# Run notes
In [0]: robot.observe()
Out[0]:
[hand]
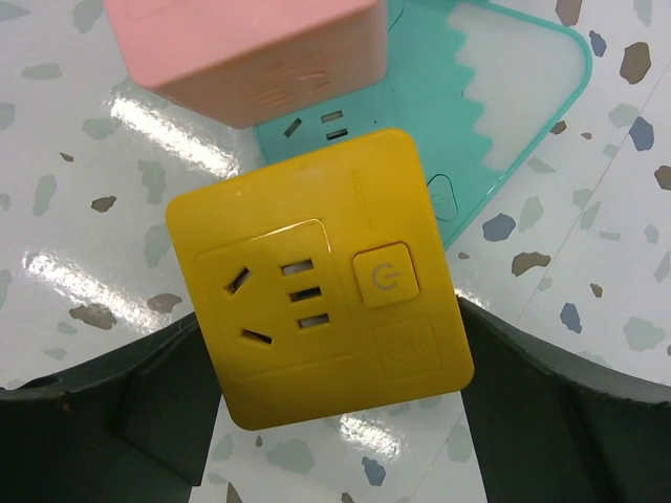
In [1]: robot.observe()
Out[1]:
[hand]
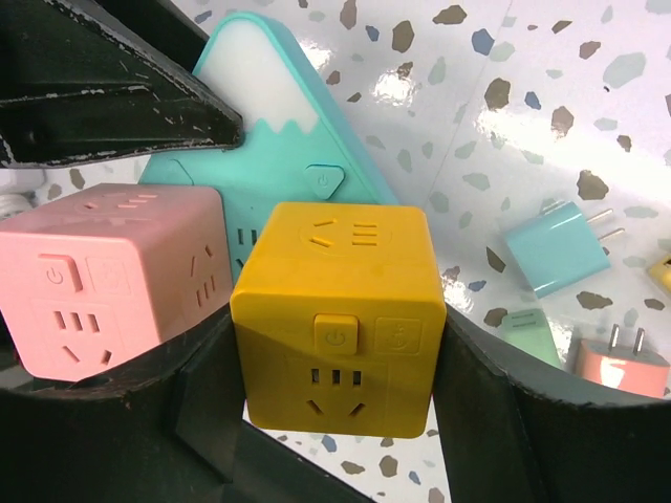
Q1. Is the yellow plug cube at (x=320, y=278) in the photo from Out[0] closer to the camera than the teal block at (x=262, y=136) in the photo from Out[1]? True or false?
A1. True

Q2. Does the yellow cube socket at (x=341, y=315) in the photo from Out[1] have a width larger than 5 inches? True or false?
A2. False

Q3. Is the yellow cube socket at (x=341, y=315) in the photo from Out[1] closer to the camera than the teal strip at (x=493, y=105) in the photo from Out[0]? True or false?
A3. True

